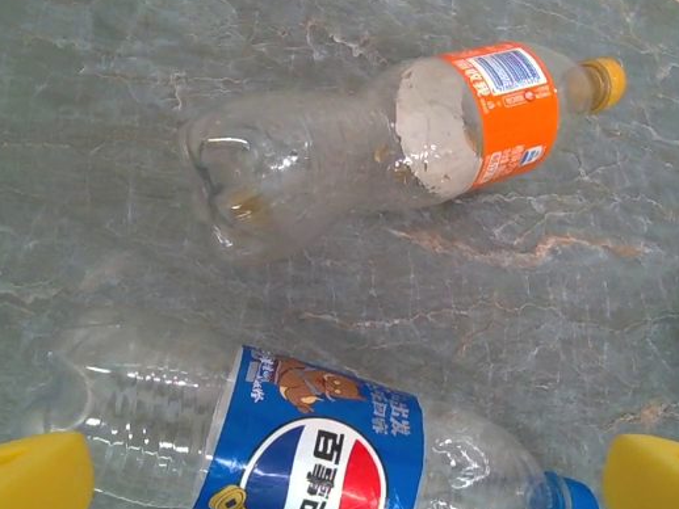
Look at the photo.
**If a pointer moved straight across the picture from right to left, would it pass the orange-label bottle at [452, 135] before the blue-label bottle at [321, 463]?
(1) no
(2) yes**
(2) yes

**With x increasing to the right across the image, is the x-coordinate of the blue-label bottle at [321, 463] greater than that of the orange-label bottle at [452, 135]?
(1) yes
(2) no**
(2) no

